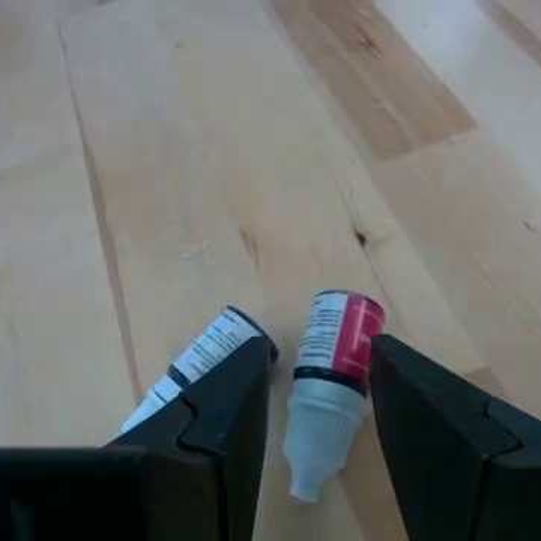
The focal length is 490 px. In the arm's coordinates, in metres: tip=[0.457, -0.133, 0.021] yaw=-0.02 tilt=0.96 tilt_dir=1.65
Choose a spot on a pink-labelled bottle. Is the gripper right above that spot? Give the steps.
Pink-labelled bottle: pixel (331, 368)
Going straight down, the gripper lands at: (324, 364)
Offset right in the image ~ 0.002 m
Offset up in the image ~ -0.001 m
Image right, in the arm's axes = (cos(yaw), sin(yaw)) = (cos(-0.02), sin(-0.02)) = (1.000, -0.020)
Image up, in the arm's axes = (-sin(yaw), cos(yaw)) = (0.020, 1.000)
Move = offset right * image right + offset up * image up = 0.002 * (1.000, -0.020) + (-0.001) * (0.020, 1.000) = (0.002, -0.001) m
Target = tip + move = (0.457, -0.133) + (0.002, -0.001) = (0.459, -0.134) m
Distance to move = sqrt(0.002**2 + (-0.001)**2) = 0.002 m
Lined up (within 0.02 m)? 0.002 < 0.02, so yes
